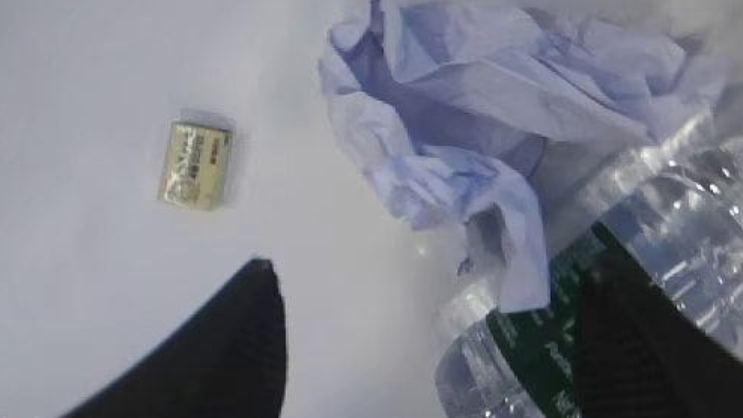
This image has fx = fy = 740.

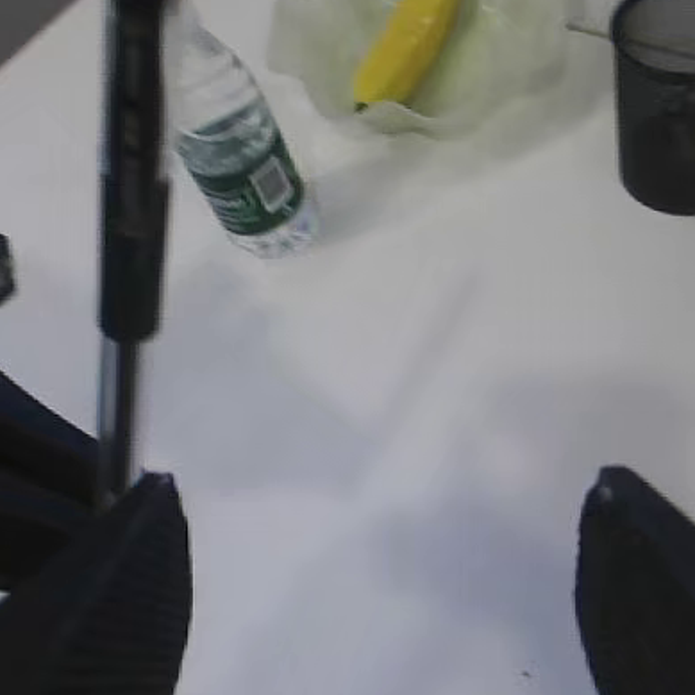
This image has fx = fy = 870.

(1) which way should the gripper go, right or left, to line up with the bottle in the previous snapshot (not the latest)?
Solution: right
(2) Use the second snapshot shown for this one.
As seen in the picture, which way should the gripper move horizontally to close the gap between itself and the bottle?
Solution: left
